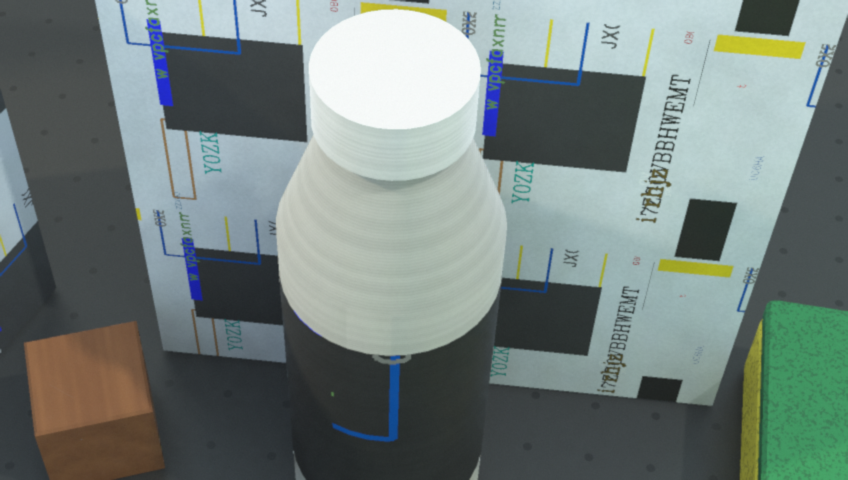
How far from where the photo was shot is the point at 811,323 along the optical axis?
34.9 cm

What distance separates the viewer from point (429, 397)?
0.950ft

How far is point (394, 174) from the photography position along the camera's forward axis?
0.25 m

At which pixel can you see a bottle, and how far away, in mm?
(390, 257), 258 mm

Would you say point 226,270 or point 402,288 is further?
point 226,270

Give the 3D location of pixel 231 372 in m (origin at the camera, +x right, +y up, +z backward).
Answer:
(-0.050, -0.035, -0.369)

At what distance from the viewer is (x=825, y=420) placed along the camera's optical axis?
0.33 metres

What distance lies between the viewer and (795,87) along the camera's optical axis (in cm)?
27.8

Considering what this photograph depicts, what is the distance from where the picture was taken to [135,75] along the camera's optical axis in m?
0.29

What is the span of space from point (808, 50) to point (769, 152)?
0.03 m

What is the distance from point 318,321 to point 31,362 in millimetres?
97

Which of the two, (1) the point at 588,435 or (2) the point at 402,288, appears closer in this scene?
(2) the point at 402,288

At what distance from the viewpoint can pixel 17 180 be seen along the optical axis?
1.137 ft

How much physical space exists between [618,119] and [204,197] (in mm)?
97

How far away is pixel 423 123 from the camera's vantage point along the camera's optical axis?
23.9 cm

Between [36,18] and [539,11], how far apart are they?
0.24 metres

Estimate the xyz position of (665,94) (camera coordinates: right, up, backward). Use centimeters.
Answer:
(4.8, 2.9, -28.3)

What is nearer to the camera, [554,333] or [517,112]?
[517,112]
